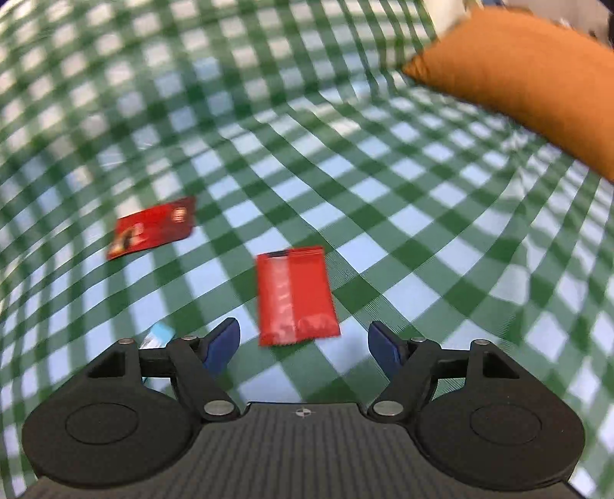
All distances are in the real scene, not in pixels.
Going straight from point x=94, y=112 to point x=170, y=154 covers 13.9 centimetres.
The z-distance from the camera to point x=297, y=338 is 18.9 centimetres.
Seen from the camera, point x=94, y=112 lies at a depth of 27.8 centimetres.
